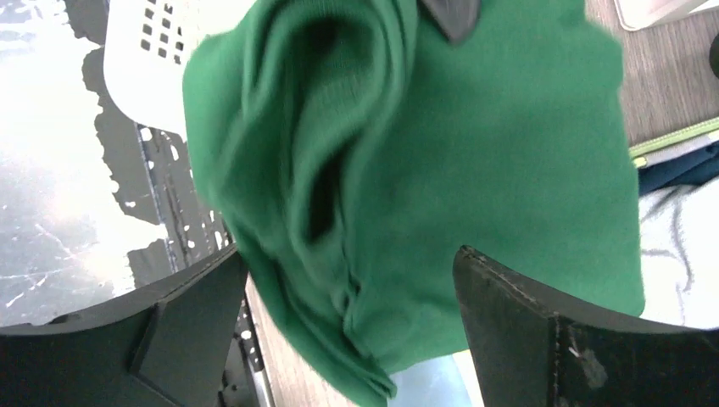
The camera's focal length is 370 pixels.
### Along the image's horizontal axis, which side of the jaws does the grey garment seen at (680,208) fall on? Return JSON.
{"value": "right"}

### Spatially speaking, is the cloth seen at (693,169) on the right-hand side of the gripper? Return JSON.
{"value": true}

